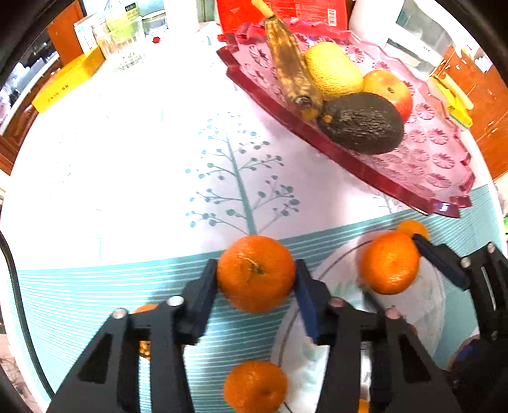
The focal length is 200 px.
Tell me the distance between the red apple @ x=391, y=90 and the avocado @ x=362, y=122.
~8.6 centimetres
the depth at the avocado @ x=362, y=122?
~12.0 centimetres
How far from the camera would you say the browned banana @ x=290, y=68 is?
~13.1 centimetres
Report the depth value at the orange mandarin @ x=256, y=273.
~9.3 centimetres
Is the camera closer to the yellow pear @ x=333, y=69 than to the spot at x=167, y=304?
no
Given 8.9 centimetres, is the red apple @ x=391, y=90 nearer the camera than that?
no
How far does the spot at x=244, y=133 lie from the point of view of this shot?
~16.3 centimetres
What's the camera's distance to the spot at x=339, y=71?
~12.9 centimetres
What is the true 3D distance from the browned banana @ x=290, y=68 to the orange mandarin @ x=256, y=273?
~16.2 centimetres
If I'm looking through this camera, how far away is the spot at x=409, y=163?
~14.4 centimetres
